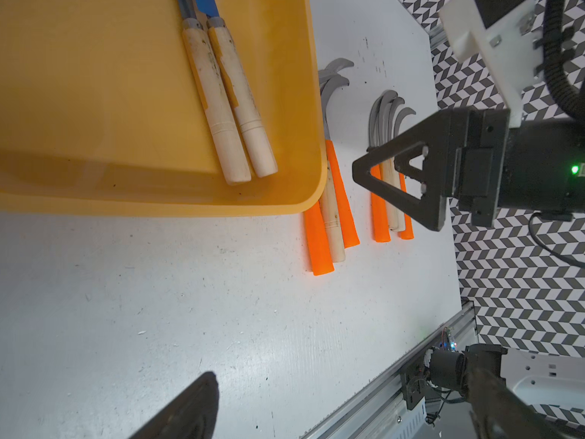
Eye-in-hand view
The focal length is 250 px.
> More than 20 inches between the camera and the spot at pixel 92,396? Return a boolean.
false
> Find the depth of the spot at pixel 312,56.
about 10.3 inches
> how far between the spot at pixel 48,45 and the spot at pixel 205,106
about 3.9 inches
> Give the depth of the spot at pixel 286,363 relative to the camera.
about 11.3 inches
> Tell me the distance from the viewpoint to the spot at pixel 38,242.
about 7.4 inches
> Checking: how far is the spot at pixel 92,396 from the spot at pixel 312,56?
about 12.6 inches
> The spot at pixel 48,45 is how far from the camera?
about 7.9 inches
